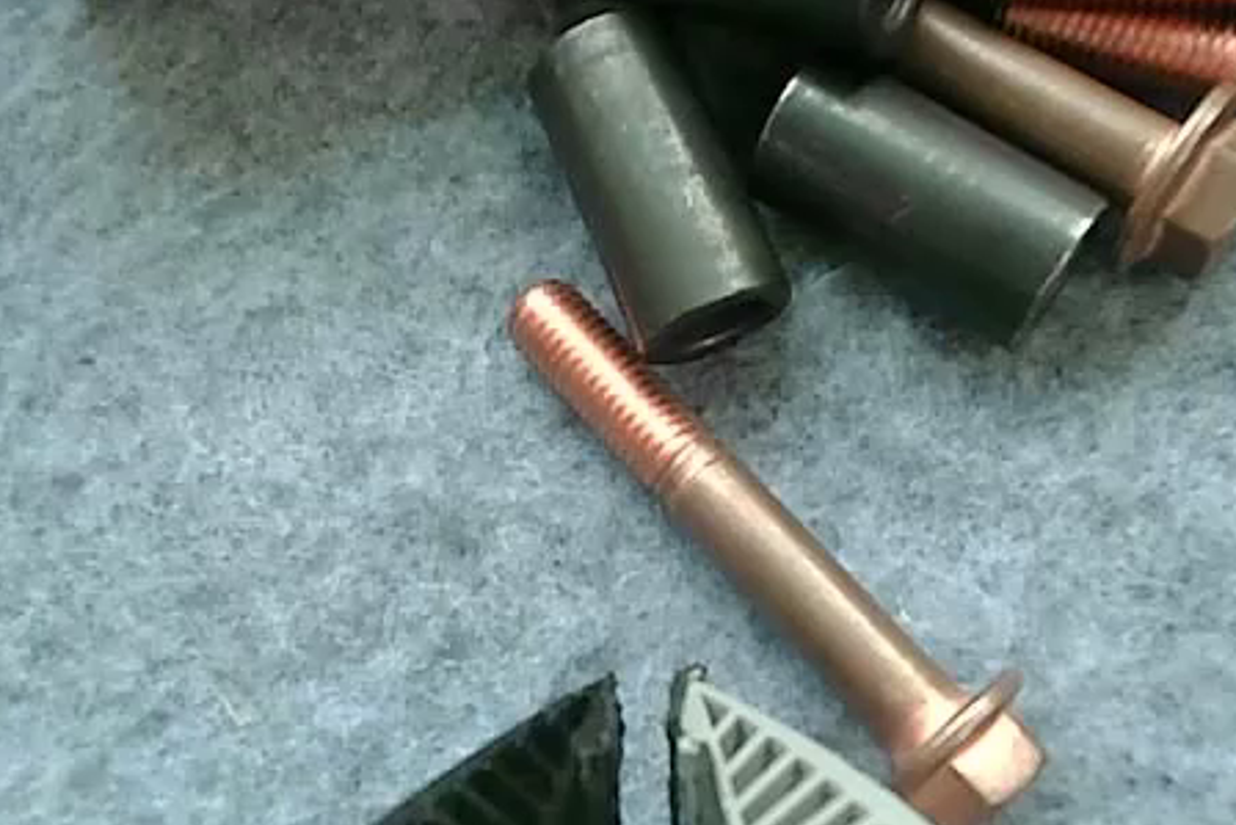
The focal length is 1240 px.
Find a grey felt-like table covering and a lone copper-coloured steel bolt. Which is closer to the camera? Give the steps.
Grey felt-like table covering: pixel (144, 475), depth ≈ 15.2 cm
Lone copper-coloured steel bolt: pixel (762, 525), depth ≈ 12.9 cm
Depths: 12.9 < 15.2
Answer: lone copper-coloured steel bolt
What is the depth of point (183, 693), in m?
0.148
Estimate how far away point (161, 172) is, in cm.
15.6
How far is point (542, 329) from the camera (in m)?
0.138
